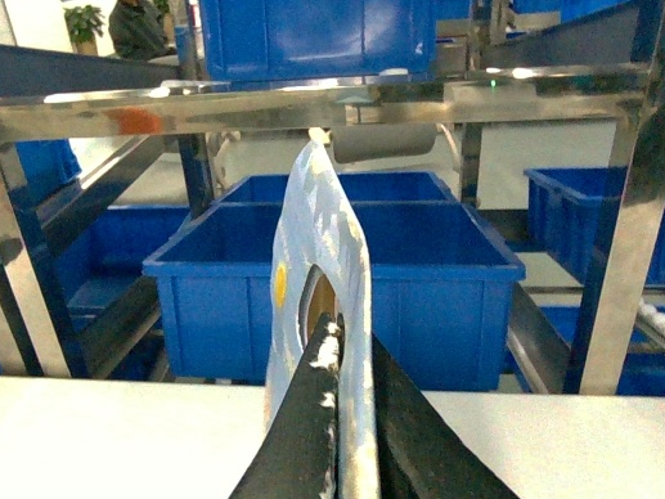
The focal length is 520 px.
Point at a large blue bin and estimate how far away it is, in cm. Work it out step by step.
Pixel: (299, 12)
Edge pixels: (203, 14), (434, 4)
Size in the image = sqrt((434 - 203)**2 + (14 - 4)**2) = 231 px
Actual size ~ 32.8 cm
Depth = focal length * actual size / size in the image = 520 * 32.8 / 231 = 73.8 cm
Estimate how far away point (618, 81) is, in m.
0.424
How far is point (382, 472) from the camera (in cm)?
7.1
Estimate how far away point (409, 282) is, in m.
0.625
